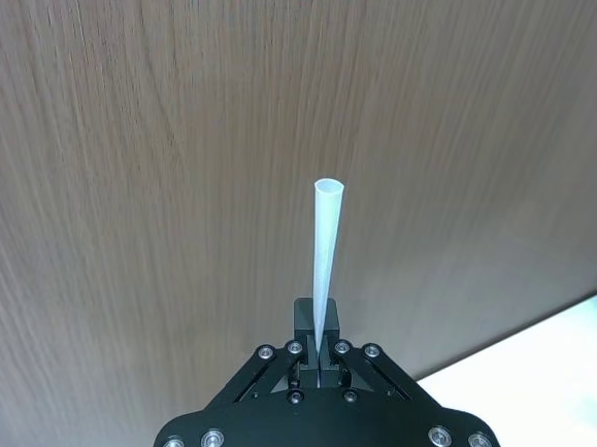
The depth of pixel (363, 231) is 26.9 cm.
The camera's distance to pixel (280, 171) comes out to 21.4 cm.
Along the camera's viewing axis, pixel (424, 417) is 9.8 cm out.
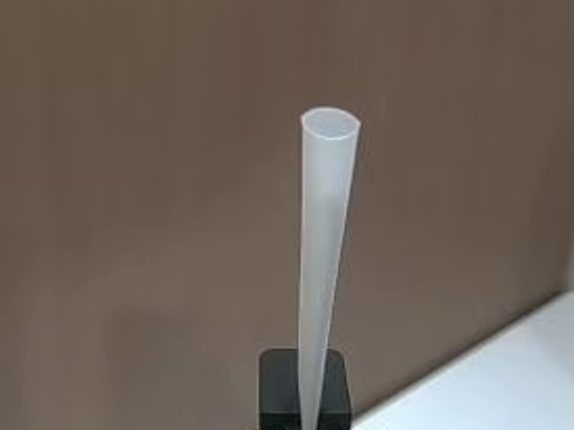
The depth of pixel (570, 351) is 66.0 cm.
The camera's distance to pixel (483, 24) comes out to 51.3 cm.
Along the camera's viewing axis, pixel (385, 140) is 48.3 cm out.
